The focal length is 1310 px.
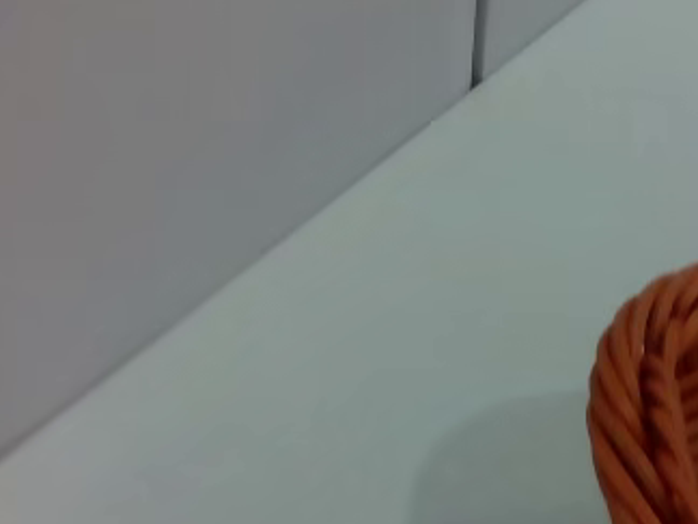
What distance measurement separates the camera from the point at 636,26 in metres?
0.42

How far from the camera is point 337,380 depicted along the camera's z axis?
341mm

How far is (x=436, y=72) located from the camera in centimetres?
36.6

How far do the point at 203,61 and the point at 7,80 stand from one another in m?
0.05

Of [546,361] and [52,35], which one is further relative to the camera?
[546,361]

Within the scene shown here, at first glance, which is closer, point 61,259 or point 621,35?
point 61,259

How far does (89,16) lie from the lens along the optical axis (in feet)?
0.84

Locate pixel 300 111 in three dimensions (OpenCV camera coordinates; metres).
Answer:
(-0.012, -0.037, 0.327)

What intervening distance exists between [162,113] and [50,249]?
0.125 ft

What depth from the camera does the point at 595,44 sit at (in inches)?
16.36

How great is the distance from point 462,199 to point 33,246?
0.443ft

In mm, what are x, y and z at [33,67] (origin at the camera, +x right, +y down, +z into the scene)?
(-59, -36, 255)

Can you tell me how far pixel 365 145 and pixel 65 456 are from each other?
0.378 feet

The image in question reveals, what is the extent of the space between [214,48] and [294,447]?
0.10 meters

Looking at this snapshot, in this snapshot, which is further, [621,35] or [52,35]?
[621,35]

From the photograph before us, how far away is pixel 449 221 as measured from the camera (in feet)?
1.22

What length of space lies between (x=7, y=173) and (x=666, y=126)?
0.692 feet

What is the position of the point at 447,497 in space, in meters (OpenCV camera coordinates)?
(0.024, 0.058, 0.321)

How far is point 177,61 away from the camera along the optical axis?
0.28 meters

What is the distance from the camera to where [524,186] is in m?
0.38

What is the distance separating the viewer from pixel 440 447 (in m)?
0.33
